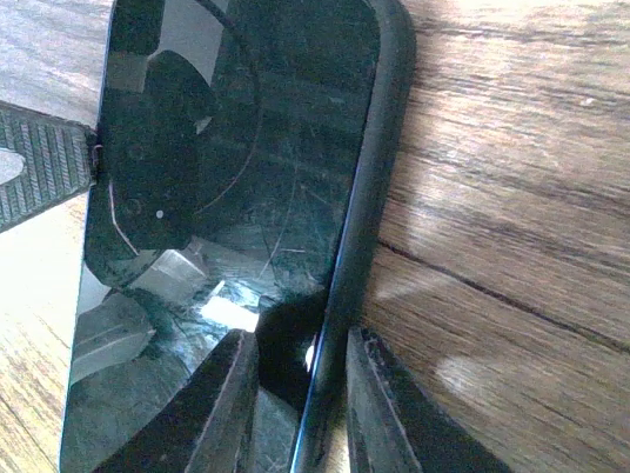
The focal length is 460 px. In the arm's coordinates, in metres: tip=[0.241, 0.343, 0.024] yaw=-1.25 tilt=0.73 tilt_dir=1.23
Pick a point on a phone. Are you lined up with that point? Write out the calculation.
Phone: at (257, 79)
Where the gripper would land if it went straight down: (301, 356)
Gap right in the picture ~ -0.007 m
Gap up in the picture ~ 0.057 m
Picture right, in the arm's axes = (cos(yaw), sin(yaw)) = (cos(-1.25), sin(-1.25)) = (0.315, -0.949)
Picture up, in the arm's axes = (-sin(yaw), cos(yaw)) = (0.949, 0.315)
Move = gap right * picture right + gap up * picture up = -0.007 * (0.315, -0.949) + 0.057 * (0.949, 0.315) = (0.052, 0.025) m
Goal = tip + move = (0.241, 0.343) + (0.052, 0.025) = (0.293, 0.368) m
Distance to move = sqrt(0.052**2 + 0.025**2) = 0.058 m
Lined up (within 0.02 m)? 0.058 >= 0.02, so no
